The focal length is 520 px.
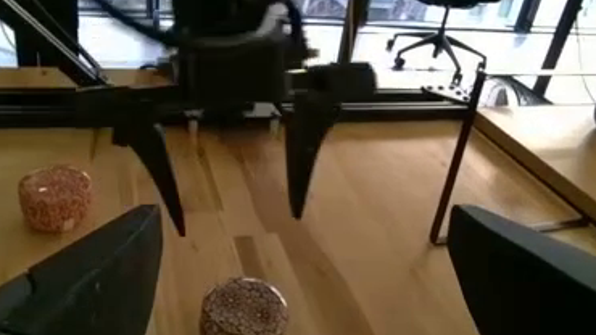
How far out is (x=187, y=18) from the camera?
0.28 metres

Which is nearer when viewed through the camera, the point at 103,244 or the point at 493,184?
the point at 103,244

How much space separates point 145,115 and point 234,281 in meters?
0.16

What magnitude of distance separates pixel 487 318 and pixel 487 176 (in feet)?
2.00

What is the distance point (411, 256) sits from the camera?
0.51 metres

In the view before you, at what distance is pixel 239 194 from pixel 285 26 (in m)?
0.31

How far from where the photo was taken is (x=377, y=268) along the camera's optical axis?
49.1cm

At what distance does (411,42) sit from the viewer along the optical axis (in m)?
3.68

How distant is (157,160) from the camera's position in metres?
0.30

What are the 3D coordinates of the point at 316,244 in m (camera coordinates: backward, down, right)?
(-0.506, 0.072, 0.016)

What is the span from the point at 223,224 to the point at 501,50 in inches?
143.31

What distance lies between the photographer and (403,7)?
3.76 meters

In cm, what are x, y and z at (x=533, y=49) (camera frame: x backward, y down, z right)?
(-378.4, -85.3, 168.0)

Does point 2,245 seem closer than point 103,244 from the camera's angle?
No

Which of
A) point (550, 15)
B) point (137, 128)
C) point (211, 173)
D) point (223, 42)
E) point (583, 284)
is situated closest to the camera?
point (583, 284)

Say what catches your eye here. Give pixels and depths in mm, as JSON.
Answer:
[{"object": "holder", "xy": [244, 321], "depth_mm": 362}]

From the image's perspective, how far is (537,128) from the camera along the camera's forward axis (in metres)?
0.45

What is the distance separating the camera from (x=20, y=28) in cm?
54.1
